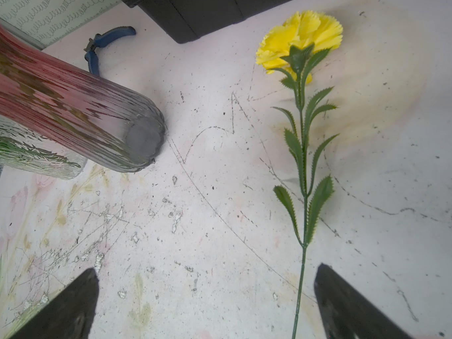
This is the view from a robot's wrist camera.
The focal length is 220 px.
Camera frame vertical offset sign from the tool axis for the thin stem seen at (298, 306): down
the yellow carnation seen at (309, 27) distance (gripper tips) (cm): 19.4
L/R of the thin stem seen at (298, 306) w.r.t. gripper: right
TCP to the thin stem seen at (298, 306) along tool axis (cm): 4.6
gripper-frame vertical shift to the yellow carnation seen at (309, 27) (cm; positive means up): 9.2
